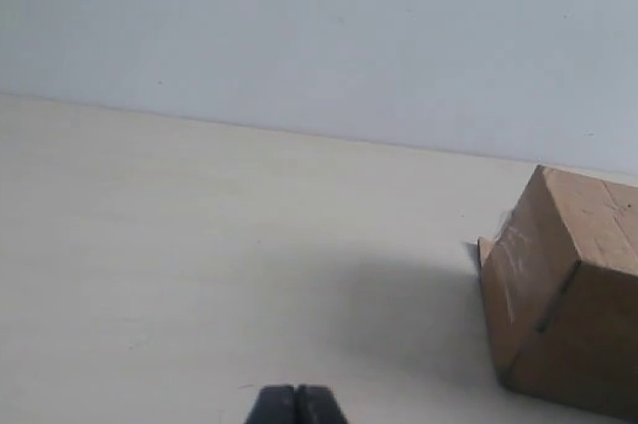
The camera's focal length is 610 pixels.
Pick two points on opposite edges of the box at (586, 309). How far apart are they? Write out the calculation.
Real size ≈ 16.1 cm
Opposite edges: (586, 176), (586, 408)
Size in the image = 408 − 176 = 232 px
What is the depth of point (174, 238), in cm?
47.5
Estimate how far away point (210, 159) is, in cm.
59.8
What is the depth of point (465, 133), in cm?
71.3
